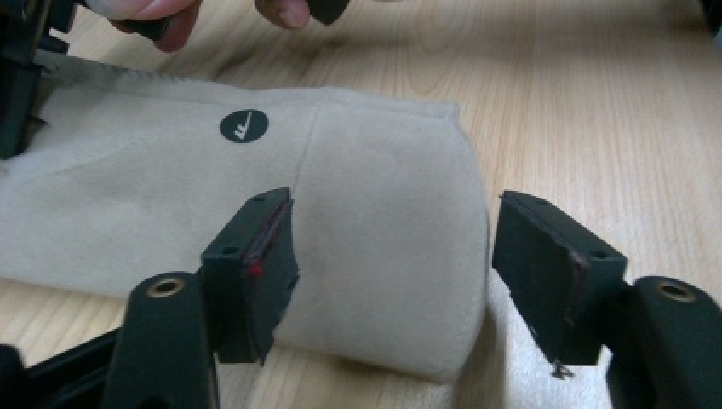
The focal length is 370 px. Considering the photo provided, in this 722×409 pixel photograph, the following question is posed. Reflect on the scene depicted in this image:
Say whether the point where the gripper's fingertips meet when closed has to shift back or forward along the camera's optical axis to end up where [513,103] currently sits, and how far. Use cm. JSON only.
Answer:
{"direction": "forward", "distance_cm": 4.5}

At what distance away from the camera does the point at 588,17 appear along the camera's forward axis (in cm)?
18.5

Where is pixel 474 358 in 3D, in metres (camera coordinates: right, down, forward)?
(0.032, 0.044, 0.106)

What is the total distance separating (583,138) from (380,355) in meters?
0.114

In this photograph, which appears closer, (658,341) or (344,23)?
(658,341)

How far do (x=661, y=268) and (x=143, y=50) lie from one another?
259mm

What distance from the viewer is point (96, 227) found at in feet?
0.395

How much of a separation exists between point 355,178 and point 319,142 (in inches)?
0.91

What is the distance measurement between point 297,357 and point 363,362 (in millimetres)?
20

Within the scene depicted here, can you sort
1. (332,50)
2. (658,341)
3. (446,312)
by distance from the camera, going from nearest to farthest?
(658,341) → (446,312) → (332,50)

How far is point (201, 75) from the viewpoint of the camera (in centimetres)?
18.9

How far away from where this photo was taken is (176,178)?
12.4 centimetres

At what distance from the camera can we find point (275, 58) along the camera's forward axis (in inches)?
7.54

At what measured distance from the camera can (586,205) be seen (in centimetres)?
12.8

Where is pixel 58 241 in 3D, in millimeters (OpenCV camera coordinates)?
(-98, 12, 119)

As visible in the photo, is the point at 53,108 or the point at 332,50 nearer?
the point at 53,108

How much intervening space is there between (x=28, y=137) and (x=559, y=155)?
0.669 feet

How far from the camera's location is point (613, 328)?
65 millimetres

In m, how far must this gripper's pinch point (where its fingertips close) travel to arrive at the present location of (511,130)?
0.074

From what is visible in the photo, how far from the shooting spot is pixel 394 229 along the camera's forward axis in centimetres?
10.6

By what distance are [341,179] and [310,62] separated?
0.320 feet

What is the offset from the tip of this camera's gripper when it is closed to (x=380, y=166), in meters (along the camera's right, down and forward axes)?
(-0.003, -0.020, 0.005)

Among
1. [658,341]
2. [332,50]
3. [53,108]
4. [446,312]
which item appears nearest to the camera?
[658,341]

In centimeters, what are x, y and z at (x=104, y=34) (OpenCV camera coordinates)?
(-15.4, -10.2, 22.1)

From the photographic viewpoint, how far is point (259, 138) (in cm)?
12.9

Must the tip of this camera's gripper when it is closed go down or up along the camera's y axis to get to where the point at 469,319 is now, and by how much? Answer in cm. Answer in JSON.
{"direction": "down", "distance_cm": 2.5}

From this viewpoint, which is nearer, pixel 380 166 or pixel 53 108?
pixel 380 166
